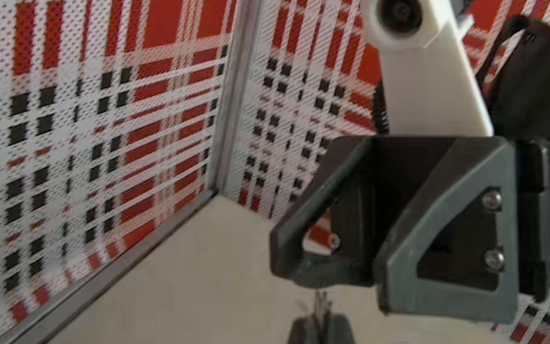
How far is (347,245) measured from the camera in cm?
18.6

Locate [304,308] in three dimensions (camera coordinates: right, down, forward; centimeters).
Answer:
(5.2, 19.4, 67.8)

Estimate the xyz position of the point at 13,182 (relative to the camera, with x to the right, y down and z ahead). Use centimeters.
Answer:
(-29.0, 0.5, 50.4)

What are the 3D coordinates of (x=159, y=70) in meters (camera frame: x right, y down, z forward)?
(-0.170, -0.146, 0.627)

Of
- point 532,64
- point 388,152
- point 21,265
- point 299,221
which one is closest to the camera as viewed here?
point 299,221

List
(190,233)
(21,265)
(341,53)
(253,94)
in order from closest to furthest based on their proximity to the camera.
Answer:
(21,265) → (341,53) → (190,233) → (253,94)

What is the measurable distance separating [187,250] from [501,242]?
0.617 metres

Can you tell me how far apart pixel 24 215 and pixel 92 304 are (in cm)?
14.5

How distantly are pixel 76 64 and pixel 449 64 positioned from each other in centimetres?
44.7

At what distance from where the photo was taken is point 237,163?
88.8cm

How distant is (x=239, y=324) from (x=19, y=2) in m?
0.460

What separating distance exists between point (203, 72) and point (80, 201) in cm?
27.3

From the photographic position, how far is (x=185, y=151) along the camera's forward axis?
2.655 ft

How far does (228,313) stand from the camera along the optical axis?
644mm

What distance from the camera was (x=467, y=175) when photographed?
0.467 ft

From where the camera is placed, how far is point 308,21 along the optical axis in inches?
27.87

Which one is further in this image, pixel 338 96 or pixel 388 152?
pixel 338 96

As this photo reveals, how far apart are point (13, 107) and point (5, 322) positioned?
10.57 inches

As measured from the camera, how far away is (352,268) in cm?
17.7

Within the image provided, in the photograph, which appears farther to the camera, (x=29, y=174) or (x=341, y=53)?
(x=341, y=53)

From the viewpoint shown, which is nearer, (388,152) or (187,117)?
(388,152)

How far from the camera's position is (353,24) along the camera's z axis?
675mm

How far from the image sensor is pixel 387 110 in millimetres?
209
